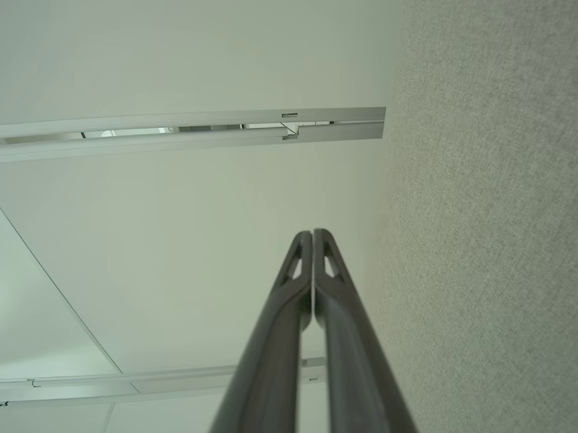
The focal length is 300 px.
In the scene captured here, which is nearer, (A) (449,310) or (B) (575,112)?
(B) (575,112)

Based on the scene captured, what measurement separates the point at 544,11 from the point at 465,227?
0.430 feet

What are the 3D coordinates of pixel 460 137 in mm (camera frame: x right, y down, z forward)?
(121, -56, 210)

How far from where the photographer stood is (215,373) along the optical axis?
1.25 m

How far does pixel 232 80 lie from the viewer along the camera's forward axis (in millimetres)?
645

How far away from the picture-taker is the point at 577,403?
13.2 centimetres

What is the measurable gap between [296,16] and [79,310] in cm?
105.7

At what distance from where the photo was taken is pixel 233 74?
0.64m

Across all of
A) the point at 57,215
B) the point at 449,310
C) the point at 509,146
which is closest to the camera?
the point at 509,146

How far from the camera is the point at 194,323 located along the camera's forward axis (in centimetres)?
107.3

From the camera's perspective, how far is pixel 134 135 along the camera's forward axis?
0.69 meters

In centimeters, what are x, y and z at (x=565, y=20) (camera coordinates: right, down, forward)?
(12.4, -8.9, 12.5)

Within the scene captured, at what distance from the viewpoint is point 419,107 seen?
0.27m

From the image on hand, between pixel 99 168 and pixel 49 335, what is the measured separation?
71.4 centimetres

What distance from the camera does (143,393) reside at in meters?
1.25

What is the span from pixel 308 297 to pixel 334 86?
2.148ft

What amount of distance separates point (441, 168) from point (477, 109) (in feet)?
0.18

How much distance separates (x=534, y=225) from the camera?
15.1 centimetres

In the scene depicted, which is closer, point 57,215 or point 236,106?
point 236,106

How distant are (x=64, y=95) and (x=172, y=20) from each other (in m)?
0.29

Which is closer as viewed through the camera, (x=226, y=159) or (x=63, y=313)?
(x=226, y=159)

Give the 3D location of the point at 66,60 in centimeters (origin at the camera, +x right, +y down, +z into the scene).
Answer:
(-45.4, -31.8, 61.4)

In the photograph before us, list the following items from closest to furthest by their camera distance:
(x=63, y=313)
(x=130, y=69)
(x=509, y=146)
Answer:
(x=509, y=146) → (x=130, y=69) → (x=63, y=313)
